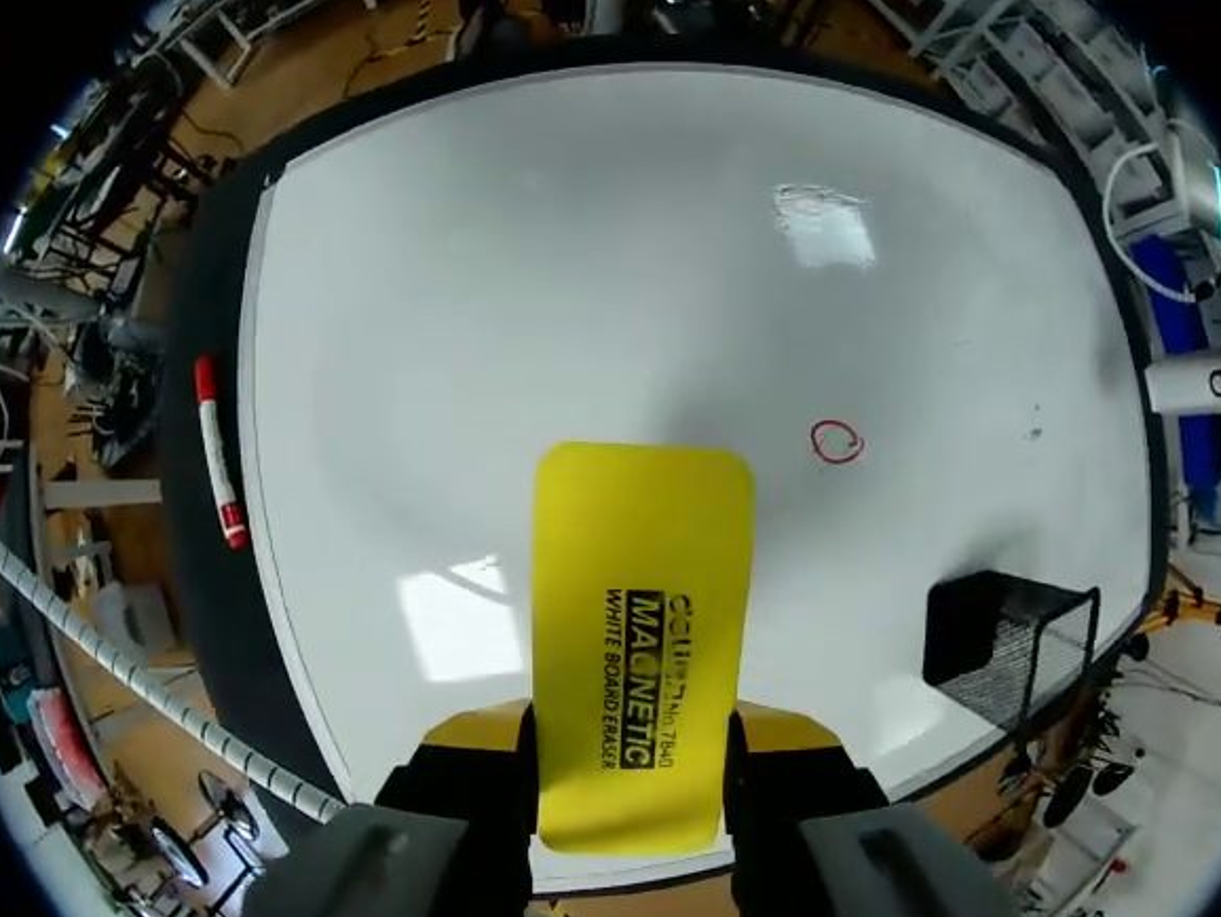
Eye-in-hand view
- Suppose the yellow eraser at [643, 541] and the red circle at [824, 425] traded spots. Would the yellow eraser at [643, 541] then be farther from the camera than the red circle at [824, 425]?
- Yes.
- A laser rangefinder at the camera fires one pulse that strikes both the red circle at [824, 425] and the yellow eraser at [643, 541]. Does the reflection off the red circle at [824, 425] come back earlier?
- No.
